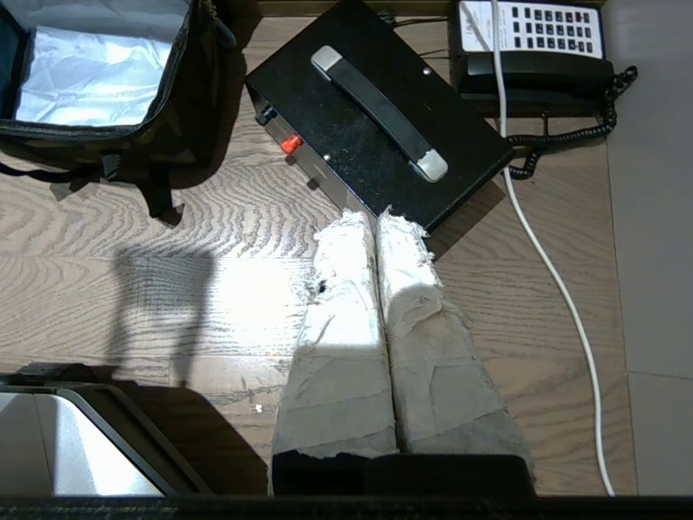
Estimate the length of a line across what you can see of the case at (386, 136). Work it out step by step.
Physical span ≈ 27.6 cm
Edges: (293, 38), (456, 209)
Span in pixels = sqrt((456 - 293)^2 + (209 - 38)^2) = 236 px
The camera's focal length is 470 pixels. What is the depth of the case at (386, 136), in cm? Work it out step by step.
Depth = focal length * physical span / span in pixels = 470 * 27.6 / 236 = 55.0 cm
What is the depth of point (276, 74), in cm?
54.5
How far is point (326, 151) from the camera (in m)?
0.526
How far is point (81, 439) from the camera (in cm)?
36.0
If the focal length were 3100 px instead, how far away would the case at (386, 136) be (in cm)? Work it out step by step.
Depth = focal length * physical span / span in pixels = 3100 * 27.6 / 236 = 362.5 cm
